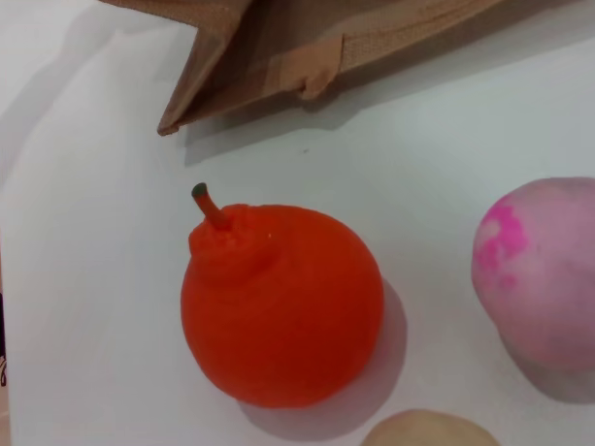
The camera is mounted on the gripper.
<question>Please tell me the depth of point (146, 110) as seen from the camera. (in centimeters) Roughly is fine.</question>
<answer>39 cm</answer>
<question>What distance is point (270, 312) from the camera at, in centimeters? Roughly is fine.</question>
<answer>20 cm</answer>
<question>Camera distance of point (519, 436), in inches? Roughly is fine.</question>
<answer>8 in</answer>
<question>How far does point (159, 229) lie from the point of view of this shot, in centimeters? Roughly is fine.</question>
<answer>33 cm</answer>
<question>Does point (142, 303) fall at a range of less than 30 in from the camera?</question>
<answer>yes</answer>
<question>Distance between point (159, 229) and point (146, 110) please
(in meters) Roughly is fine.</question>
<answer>0.10 m</answer>
